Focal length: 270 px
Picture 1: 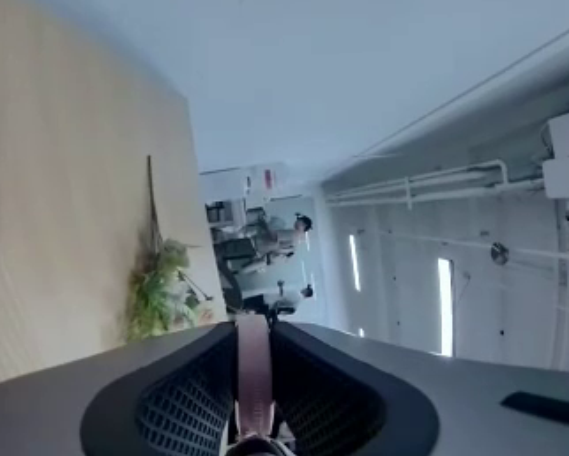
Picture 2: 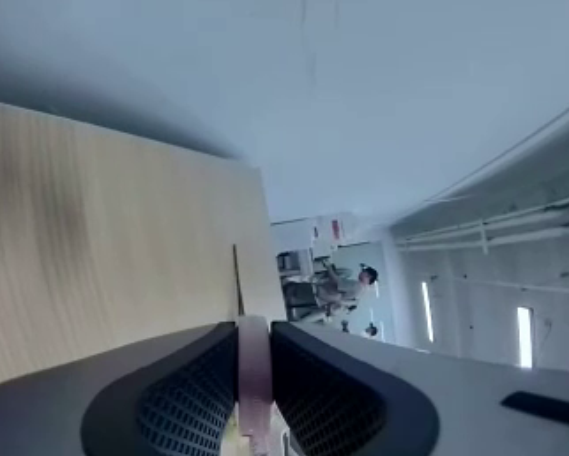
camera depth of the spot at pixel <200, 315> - 34.4 centimeters.
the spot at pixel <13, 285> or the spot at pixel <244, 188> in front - The spot at pixel <13, 285>.
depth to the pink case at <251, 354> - 10.6 centimeters.
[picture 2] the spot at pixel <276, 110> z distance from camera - 62.0 centimeters.
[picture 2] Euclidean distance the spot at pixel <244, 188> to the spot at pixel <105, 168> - 49.6 centimeters.
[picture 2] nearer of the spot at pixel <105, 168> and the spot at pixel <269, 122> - The spot at pixel <105, 168>.
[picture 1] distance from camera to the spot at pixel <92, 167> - 25.9 centimeters.
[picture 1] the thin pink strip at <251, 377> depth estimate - 10.1 centimeters.
